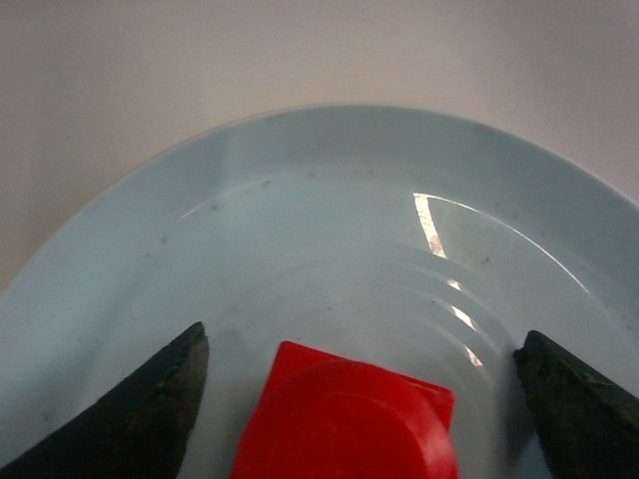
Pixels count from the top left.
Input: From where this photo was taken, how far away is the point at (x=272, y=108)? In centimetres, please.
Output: Roughly 14.5 centimetres.
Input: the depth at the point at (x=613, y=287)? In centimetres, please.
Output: 11.1 centimetres, roughly.
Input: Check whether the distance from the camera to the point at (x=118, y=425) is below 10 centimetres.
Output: yes
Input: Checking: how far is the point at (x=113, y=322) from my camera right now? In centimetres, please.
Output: I'd say 11.0 centimetres.
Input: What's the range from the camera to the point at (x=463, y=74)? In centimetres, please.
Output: Depth: 15.4 centimetres.
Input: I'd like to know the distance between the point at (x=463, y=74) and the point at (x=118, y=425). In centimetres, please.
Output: Roughly 15.8 centimetres.
